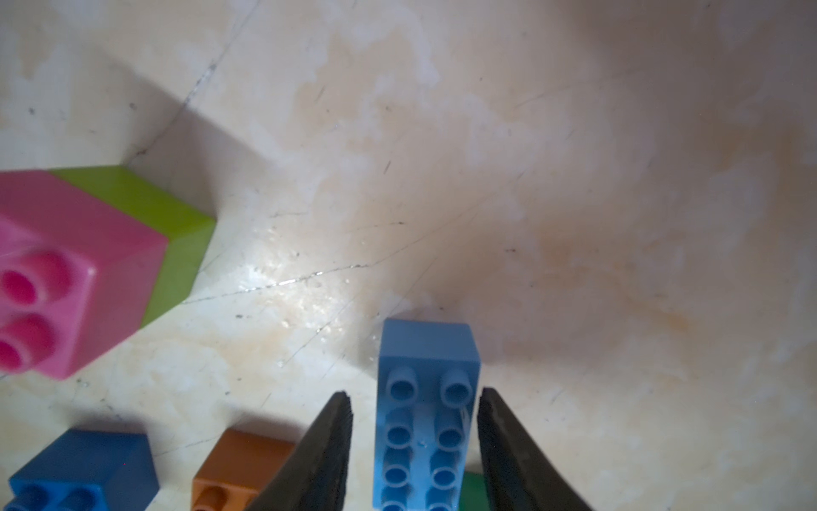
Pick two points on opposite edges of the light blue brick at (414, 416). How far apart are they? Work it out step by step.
Actual size ≈ 3.0 cm
Edge pixels: (376, 414), (470, 420)
Apparent size = sqrt((470 - 376)^2 + (420 - 414)^2) = 94 px
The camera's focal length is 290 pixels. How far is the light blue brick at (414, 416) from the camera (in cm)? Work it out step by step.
Depth = focal length * actual size / apparent size = 290 * 3.0 / 94 = 9.3 cm
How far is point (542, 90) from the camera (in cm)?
8.4
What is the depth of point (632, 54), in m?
0.082
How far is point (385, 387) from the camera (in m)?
0.088
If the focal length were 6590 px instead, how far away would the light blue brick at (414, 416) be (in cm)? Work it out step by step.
Depth = focal length * actual size / apparent size = 6590 * 3.0 / 94 = 210.3 cm
